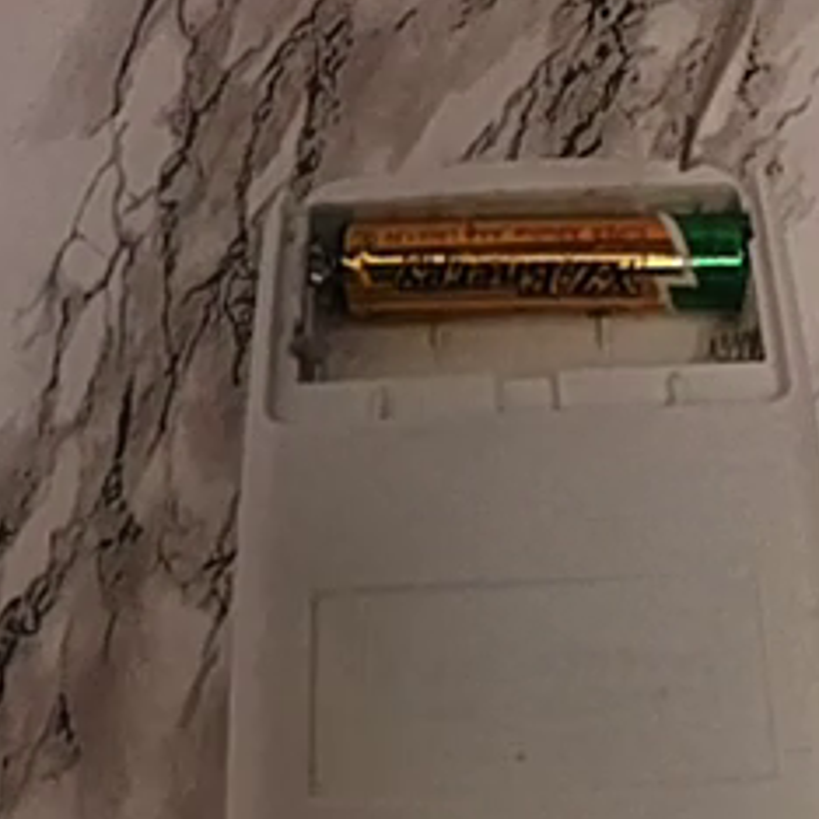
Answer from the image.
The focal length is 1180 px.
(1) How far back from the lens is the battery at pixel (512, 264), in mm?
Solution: 117 millimetres
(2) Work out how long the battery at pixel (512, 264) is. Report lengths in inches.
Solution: 1.6 inches
